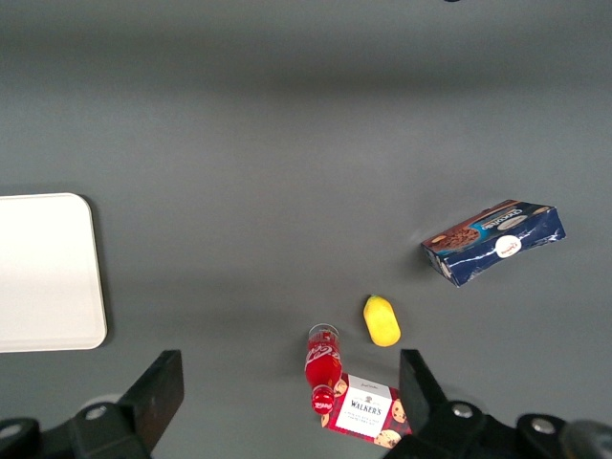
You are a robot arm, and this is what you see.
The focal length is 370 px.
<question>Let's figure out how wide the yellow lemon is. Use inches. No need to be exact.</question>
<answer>2 inches</answer>
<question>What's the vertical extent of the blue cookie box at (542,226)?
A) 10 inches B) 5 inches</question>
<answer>B</answer>
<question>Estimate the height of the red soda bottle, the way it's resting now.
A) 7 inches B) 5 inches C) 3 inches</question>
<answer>A</answer>
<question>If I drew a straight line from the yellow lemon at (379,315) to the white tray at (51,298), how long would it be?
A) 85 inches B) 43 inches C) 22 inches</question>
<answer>C</answer>
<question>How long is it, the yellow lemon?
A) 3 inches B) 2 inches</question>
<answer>A</answer>
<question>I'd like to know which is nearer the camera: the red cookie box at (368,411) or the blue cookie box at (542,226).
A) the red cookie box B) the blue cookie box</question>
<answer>B</answer>
